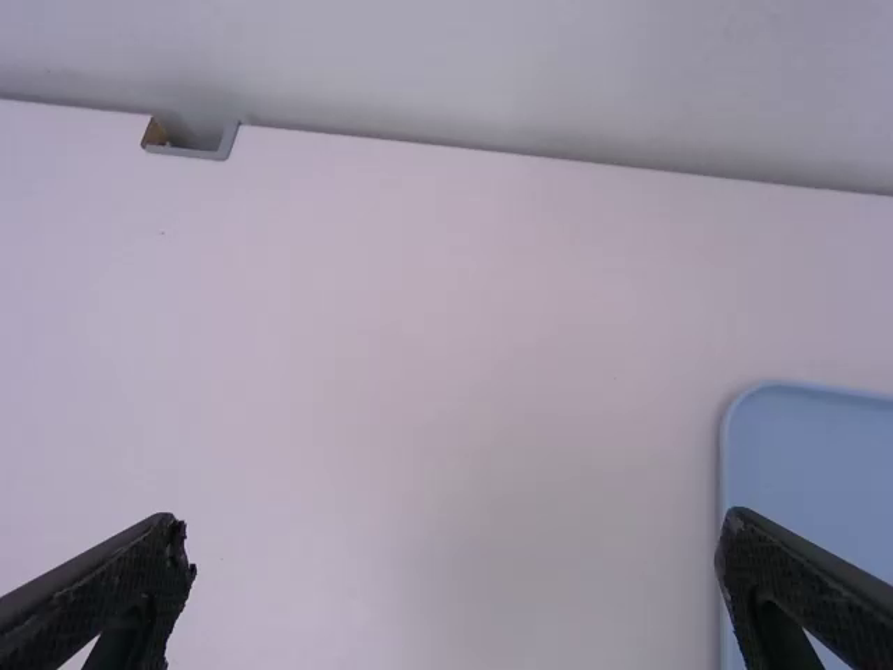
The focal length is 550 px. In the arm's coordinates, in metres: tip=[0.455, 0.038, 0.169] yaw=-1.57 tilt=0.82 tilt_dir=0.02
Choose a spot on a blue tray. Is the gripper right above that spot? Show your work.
Blue tray: pixel (804, 450)
Going straight down, the gripper lands at: (460, 549)
Offset right in the picture ≈ 0.188 m
Offset up in the picture ≈ 0.049 m
Picture right, in the arm's axes = (cos(yaw), sin(yaw)) = (cos(-1.57), sin(-1.57)) = (0.001, -1.000)
Picture up, in the arm's axes = (-sin(yaw), cos(yaw)) = (1.000, 0.001)
Move = offset right × picture right + offset up × picture up = 0.188 × (0.001, -1.000) + 0.049 × (1.000, 0.001) = (0.049, -0.188) m
New position = tip + move = (0.455, 0.038) + (0.049, -0.188) = (0.504, -0.150) m
Length of the move = √(0.049² + (-0.188)²) = 0.194 m
Lined up (within 0.02 m)? 0.194 ≥ 0.02, so no
